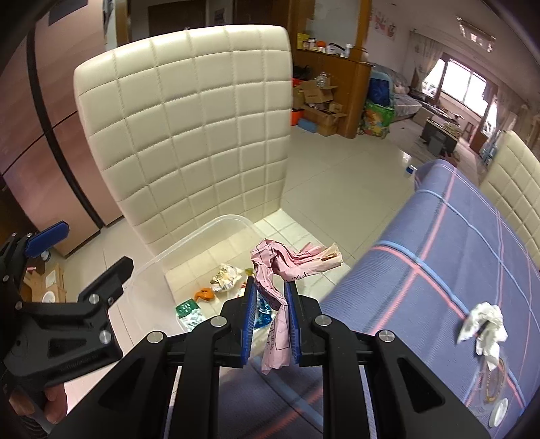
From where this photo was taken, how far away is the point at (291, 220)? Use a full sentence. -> In this image, the depth of the point at (291, 220) is roughly 0.613 m.
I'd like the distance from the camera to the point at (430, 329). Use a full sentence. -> The distance between the lens and the point at (430, 329) is 0.129 m.
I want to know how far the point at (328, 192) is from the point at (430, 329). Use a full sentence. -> The segment joining the point at (328, 192) and the point at (430, 329) has a length of 1.336 m.
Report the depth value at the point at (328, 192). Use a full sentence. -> The distance from the camera to the point at (328, 192) is 1.392 m.
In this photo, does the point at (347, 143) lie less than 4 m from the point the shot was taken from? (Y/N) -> Y
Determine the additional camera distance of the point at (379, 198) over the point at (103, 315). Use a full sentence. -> The point at (379, 198) is farther from the camera than the point at (103, 315) by 1.316 m.
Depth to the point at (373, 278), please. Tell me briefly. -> The depth at the point at (373, 278) is 0.167 m.
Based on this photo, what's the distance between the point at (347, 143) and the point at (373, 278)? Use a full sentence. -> The distance from the point at (347, 143) to the point at (373, 278) is 2.071 m.
